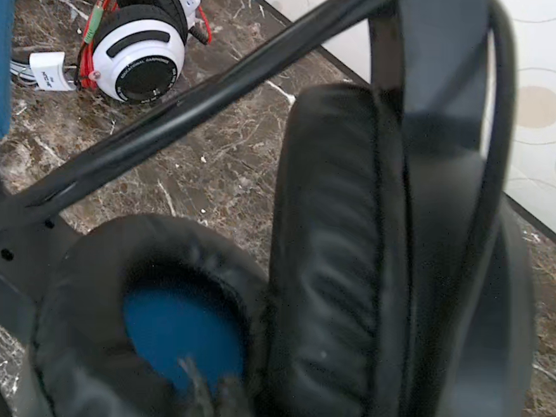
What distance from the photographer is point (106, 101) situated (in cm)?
44.1

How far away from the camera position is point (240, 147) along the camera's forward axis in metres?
0.489

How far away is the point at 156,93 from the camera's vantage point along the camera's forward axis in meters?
0.431

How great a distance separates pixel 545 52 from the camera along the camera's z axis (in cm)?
50.1

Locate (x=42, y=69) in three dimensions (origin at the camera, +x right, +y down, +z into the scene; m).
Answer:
(-0.230, -0.127, 0.376)

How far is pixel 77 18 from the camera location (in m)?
0.459

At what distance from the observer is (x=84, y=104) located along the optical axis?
16.88 inches

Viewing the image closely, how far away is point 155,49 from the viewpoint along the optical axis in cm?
38.5

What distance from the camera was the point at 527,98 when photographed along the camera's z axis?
1.797 feet

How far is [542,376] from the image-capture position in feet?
1.783

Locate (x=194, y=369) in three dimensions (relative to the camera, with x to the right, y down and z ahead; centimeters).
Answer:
(-2.1, 3.6, 10.7)

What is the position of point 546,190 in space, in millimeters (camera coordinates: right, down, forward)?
(348, -28, 624)
